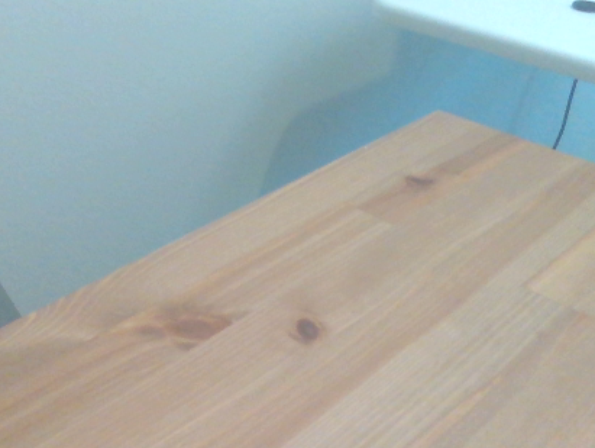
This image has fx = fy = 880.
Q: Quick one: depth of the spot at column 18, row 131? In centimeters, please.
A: Depth: 84.2 centimeters.
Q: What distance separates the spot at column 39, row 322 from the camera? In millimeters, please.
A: Depth: 501 millimeters.
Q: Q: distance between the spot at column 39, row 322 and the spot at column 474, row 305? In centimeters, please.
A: It comes to 25.7 centimeters.
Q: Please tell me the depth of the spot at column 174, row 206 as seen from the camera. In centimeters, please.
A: It's about 106.2 centimeters away.
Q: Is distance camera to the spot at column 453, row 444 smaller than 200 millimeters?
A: nope
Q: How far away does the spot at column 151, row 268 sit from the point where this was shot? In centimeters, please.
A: The depth is 55.6 centimeters.
